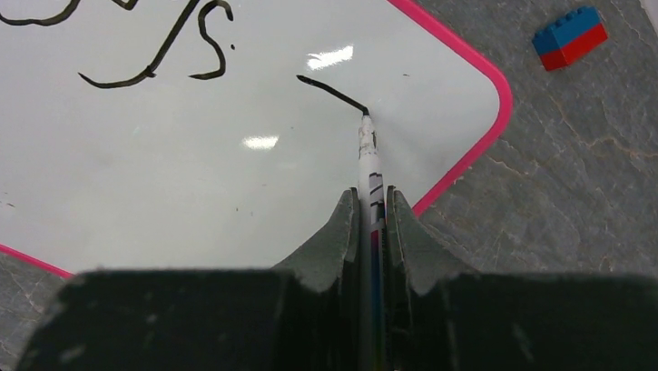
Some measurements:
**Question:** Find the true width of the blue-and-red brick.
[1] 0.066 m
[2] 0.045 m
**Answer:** [2] 0.045 m

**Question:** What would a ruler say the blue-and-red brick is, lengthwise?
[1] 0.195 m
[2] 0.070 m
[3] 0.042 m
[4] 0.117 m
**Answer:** [2] 0.070 m

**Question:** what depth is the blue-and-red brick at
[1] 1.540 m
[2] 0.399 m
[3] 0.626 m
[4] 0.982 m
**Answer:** [2] 0.399 m

